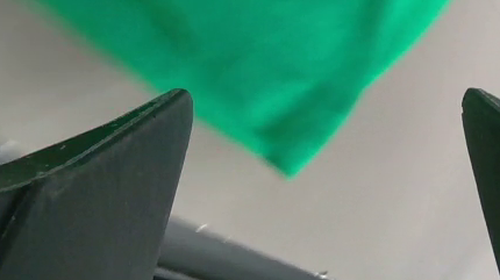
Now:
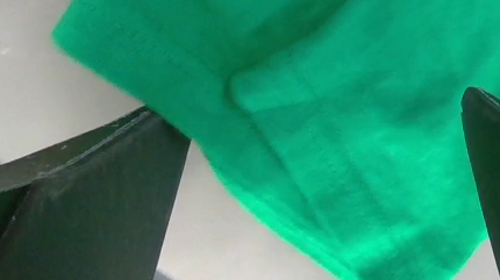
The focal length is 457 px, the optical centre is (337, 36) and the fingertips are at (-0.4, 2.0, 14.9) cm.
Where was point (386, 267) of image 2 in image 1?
[284, 121]
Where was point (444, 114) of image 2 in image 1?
out of view
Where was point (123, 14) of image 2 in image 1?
out of view
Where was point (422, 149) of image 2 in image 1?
[310, 4]
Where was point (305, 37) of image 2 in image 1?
out of view
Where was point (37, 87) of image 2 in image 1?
out of view
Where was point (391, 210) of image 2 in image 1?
[285, 68]
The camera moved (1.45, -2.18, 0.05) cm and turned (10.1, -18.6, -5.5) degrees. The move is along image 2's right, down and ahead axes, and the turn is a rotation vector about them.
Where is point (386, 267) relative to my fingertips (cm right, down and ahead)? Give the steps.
In image 1: (284, 121)
Lens distortion: small
Without the rotation = (284, 121) rotated by (-10.1, 18.6, 5.5) degrees = (423, 212)
Parallax in y = 212 - 267 = -55 px
Pixels from centre = 212 - 36 = 176 px
Depth = (focal length × move down - pixels from centre × move ahead) / parallax = (457 × (-2.18) - 176 × 0.05) / (-55) = (-996.26 - 8.8) / (-55) = -1005.06 / (-55) = 18.3 cm
Right of the camera = (x - centre x) × depth / focal length = (386 - 337) × 18.3 / 457 = 2.0 cm
Down from the camera = (y - centre y) × depth / focal length = (267 - 36) × 18.3 / 457 = 9.3 cm
From the fingertips = (right, down, depth) - fingertips = (2.0, 9.3, 18.3) - (-0.4, 2.0, 14.9) = (2.4, 7.3, 3.4) cm
Would closing now pinch that exact spot? no
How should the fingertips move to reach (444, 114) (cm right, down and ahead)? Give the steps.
In image 1: out of view, so can't triangulate
Estimated depth ≈ 16.3 cm
Right of the camera = (x - centre x) × depth / focal length = (444 - 337) × 16.3 / 457 = 3.8 cm
Down from the camera = (y - centre y) × depth / focal length = (114 - 36) × 16.3 / 457 = 2.8 cm
From the fingertips = (right, down, depth) - fingertips = (3.8, 2.8, 16.3) - (-0.4, 2.0, 14.9) = (4.2, 0.8, 1.4) cm
Would closing now pinch that exact spot? maybe
